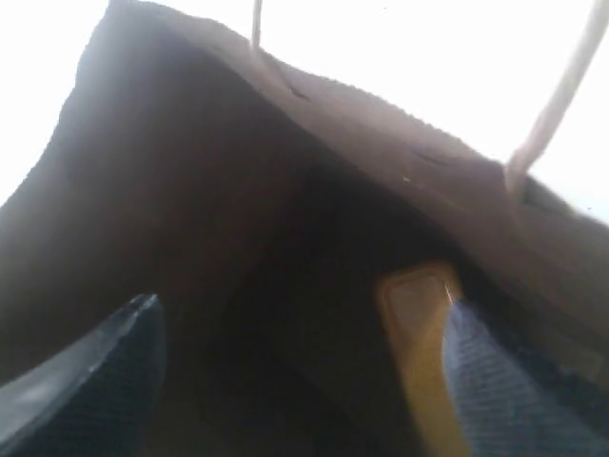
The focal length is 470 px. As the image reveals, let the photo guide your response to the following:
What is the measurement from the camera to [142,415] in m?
0.094

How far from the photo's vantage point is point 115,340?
0.311 feet

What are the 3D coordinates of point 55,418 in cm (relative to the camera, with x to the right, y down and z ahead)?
(-3.5, 3.0, 6.7)

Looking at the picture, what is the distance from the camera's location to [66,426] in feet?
0.213

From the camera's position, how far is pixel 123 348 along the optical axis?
0.290 feet

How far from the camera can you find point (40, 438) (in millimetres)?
62

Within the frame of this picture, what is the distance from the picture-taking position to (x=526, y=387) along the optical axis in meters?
0.080

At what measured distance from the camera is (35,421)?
6.6 cm

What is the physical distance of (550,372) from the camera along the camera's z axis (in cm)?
8.4

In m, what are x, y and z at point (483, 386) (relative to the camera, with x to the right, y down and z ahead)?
(0.033, 0.033, 0.087)

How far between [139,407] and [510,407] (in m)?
0.068

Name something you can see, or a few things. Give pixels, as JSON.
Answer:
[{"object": "yellow spice jar", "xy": [414, 353]}]

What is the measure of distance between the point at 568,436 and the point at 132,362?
72 mm

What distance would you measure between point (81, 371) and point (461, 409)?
0.073m
